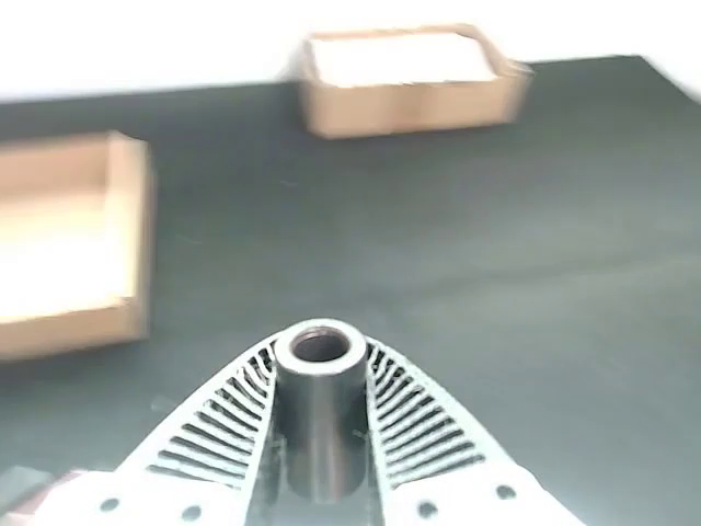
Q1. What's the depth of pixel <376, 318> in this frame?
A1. Looking through the camera, pixel <376, 318> is about 13.5 inches away.

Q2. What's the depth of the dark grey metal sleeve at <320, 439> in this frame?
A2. Looking through the camera, the dark grey metal sleeve at <320, 439> is about 4.4 inches away.

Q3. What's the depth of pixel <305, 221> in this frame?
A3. Looking through the camera, pixel <305, 221> is about 16.1 inches away.

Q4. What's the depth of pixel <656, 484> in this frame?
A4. Looking through the camera, pixel <656, 484> is about 10.4 inches away.

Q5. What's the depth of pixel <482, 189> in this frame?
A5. Looking through the camera, pixel <482, 189> is about 17.1 inches away.

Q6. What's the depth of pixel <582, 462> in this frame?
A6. Looking through the camera, pixel <582, 462> is about 10.7 inches away.

